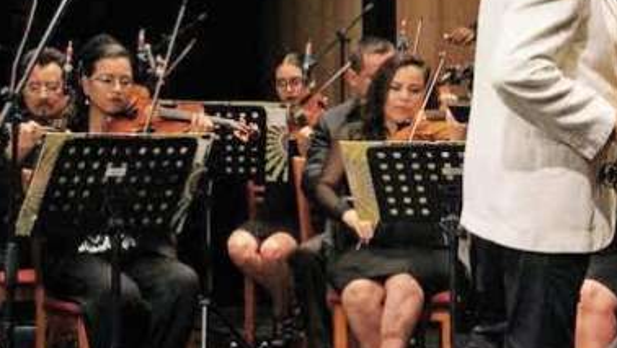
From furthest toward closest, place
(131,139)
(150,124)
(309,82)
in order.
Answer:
(309,82)
(150,124)
(131,139)

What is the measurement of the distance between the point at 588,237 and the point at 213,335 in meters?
5.09

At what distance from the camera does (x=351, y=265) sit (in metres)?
6.88

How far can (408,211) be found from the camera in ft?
20.7

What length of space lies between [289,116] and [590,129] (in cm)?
510

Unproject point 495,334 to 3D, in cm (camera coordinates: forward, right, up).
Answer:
(433, 44, -38)

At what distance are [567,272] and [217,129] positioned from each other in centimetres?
380

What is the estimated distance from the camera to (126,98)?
681 centimetres

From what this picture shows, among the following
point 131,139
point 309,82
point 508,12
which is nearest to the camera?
point 508,12

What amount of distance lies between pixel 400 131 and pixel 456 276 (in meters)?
0.97

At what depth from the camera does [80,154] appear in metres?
5.83

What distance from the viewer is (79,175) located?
19.2ft

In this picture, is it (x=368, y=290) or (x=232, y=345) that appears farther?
(x=232, y=345)

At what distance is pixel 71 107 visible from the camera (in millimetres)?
7174

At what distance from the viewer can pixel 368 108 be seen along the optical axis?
23.5 feet

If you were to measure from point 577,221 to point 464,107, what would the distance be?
169 inches

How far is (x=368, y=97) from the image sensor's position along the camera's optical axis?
7.15 meters

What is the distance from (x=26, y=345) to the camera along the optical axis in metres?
8.39

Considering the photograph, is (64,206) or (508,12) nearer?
(508,12)

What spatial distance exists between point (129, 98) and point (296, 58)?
312 centimetres

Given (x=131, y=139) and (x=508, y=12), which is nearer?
(x=508, y=12)

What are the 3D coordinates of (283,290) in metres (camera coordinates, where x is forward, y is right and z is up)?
(8.66, -0.12, -0.54)

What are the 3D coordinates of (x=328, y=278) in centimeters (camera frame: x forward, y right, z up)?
(696, 8, -39)
